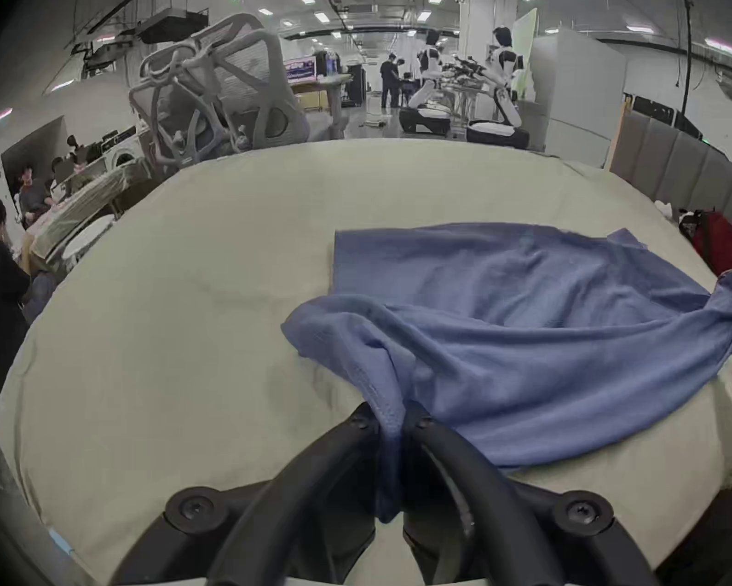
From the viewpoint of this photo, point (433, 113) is 296.1 centimeters away.
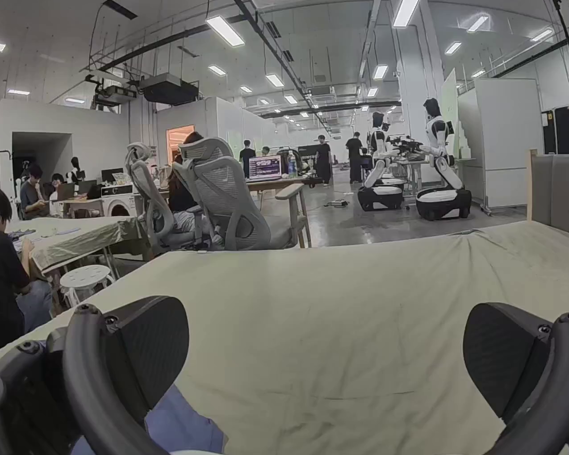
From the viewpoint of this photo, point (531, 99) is 186.3 centimeters away.
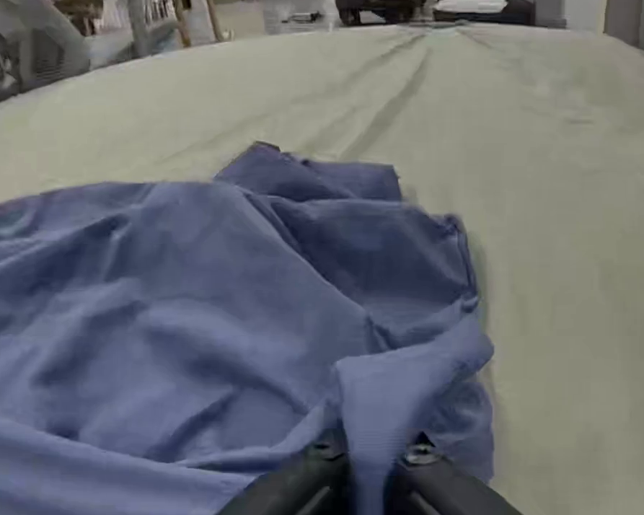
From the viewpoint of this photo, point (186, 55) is 80.9 centimeters away.
